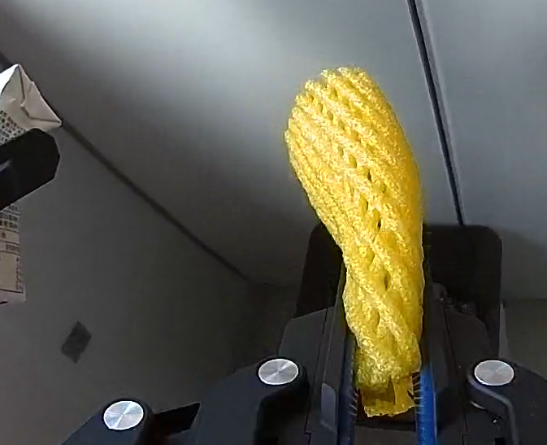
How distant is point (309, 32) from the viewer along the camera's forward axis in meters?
0.29

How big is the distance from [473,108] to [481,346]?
27.0cm

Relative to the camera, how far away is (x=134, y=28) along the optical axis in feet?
1.07

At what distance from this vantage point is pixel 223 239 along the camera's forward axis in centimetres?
68.6

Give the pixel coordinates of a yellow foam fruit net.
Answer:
(359, 189)

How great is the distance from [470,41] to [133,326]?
1.699ft

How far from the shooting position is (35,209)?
0.47m

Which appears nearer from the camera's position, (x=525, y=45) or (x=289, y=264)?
(x=525, y=45)

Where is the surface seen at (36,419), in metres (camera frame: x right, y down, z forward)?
(-0.264, 0.216, 0.471)

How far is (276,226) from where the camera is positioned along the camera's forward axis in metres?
0.59

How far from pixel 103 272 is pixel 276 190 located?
23.1 centimetres

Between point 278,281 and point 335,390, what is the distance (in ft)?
2.40

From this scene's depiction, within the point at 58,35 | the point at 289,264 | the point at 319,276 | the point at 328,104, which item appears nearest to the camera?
the point at 328,104

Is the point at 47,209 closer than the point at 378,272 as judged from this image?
No

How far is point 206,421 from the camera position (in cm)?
6.9

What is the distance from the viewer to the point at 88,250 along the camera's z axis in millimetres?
543

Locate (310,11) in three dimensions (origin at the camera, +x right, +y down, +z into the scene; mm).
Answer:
(18, -122, 273)

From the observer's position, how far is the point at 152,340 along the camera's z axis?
0.65m
